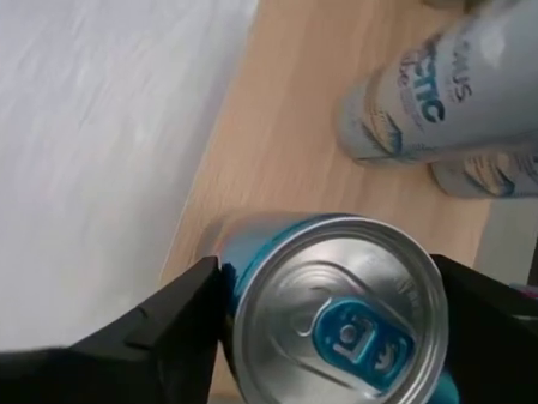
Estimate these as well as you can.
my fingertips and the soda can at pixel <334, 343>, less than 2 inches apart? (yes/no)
Yes
